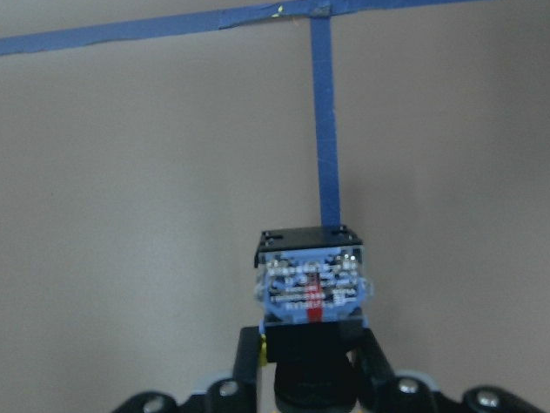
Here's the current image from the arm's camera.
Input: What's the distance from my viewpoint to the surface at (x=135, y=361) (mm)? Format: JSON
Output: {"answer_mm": 218}
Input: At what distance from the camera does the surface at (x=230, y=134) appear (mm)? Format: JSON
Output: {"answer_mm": 204}
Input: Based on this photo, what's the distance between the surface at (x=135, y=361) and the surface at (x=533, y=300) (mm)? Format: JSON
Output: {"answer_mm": 205}
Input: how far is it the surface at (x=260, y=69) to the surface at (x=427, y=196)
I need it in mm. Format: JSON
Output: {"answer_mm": 103}
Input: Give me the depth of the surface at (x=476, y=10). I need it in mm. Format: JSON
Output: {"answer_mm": 188}
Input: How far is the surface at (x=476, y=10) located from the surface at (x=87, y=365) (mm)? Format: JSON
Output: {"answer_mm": 268}
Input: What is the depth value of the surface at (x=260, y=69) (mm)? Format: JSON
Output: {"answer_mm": 201}
